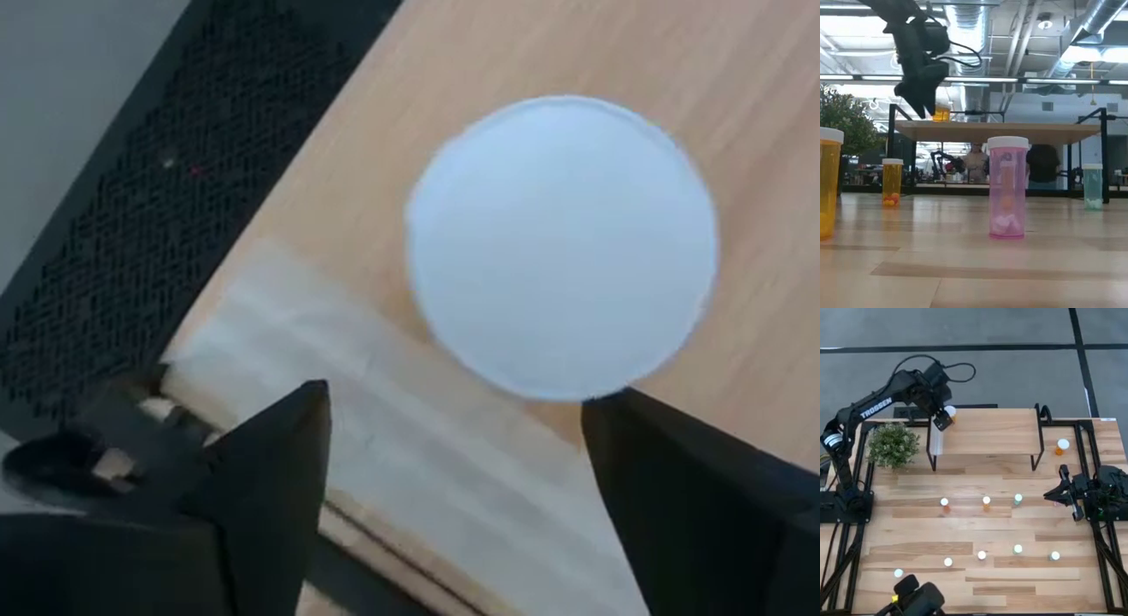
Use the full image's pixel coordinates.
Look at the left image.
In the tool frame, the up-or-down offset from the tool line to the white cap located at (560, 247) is 4 centimetres up.
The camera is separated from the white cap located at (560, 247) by 8 centimetres.
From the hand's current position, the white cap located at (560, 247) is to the right.
